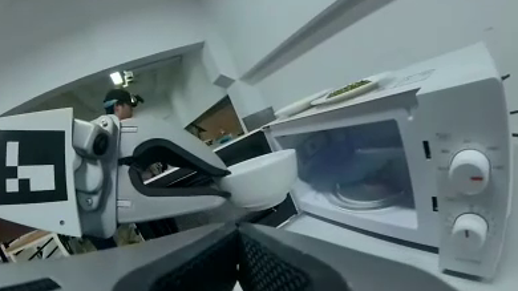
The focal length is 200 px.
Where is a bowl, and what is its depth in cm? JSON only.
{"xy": [259, 184], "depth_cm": 18.0}
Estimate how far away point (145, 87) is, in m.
4.937
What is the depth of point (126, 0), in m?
2.126
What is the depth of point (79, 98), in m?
3.911
